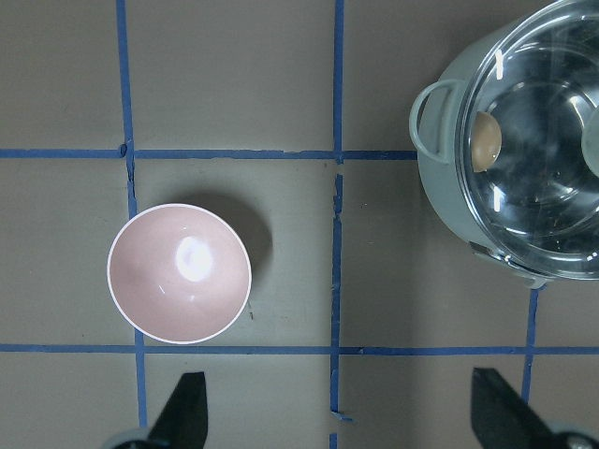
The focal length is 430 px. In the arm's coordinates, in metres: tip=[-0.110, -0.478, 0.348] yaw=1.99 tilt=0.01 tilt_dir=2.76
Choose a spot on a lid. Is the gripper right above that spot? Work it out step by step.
Lid: at (529, 181)
Going straight down, the gripper lands at: (313, 242)
Gap right in the picture ≈ 0.234 m
Gap up in the picture ≈ 0.068 m
Picture right, in the arm's axes = (cos(yaw), sin(yaw)) = (cos(1.99), sin(1.99)) = (-0.407, 0.913)
Picture up, in the arm's axes = (-sin(yaw), cos(yaw)) = (-0.913, -0.407)
Move = gap right · picture right + gap up · picture up = 0.234 · (-0.407, 0.913) + 0.068 · (-0.913, -0.407) = (-0.157, 0.186) m
Target = tip + move = (-0.110, -0.478) + (-0.157, 0.186) = (-0.267, -0.292) m
Distance to move = √((-0.157)² + 0.186²) = 0.243 m
Lined up (within 0.02 m)? 0.243 ≥ 0.02, so no
